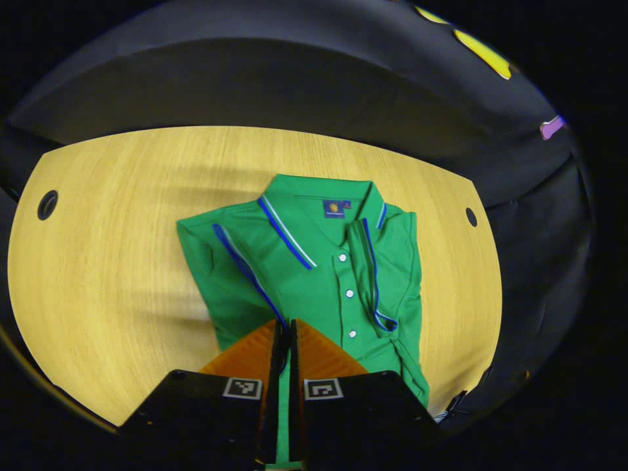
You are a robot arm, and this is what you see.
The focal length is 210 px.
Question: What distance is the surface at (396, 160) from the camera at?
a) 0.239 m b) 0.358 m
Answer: b

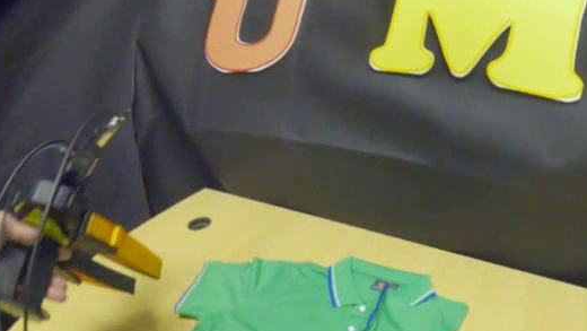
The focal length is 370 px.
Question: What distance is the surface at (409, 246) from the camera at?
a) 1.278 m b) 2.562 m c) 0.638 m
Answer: c

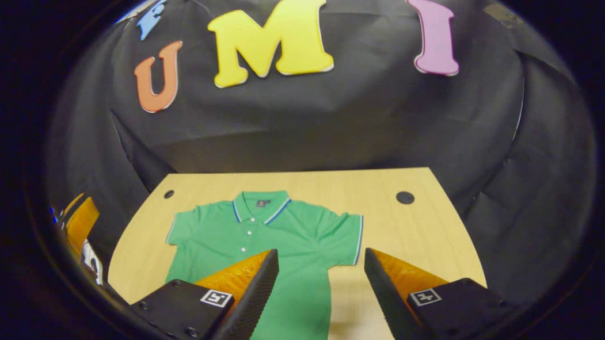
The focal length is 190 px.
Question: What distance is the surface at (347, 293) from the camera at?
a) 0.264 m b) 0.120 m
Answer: a

